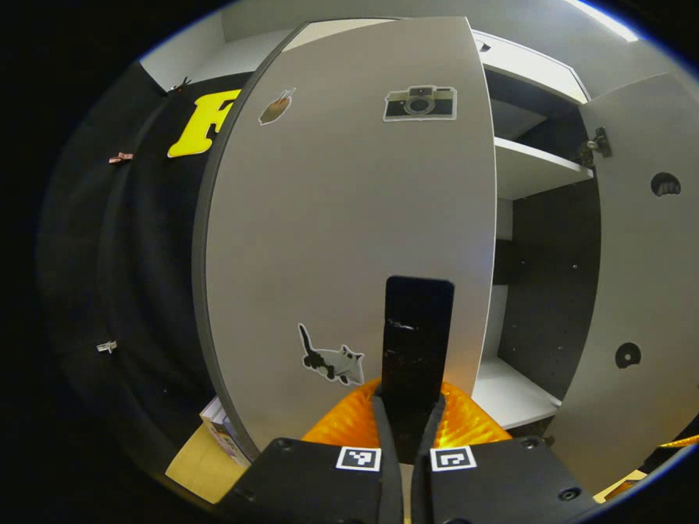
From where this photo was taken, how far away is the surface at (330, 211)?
15.4 cm
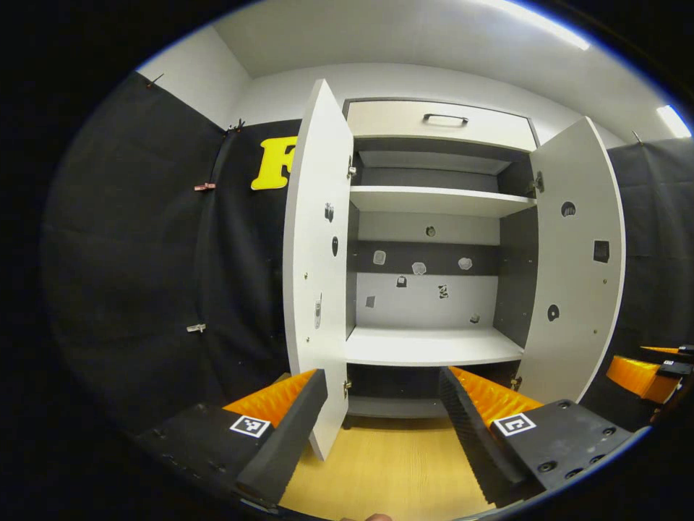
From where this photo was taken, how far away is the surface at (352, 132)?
49.3 cm
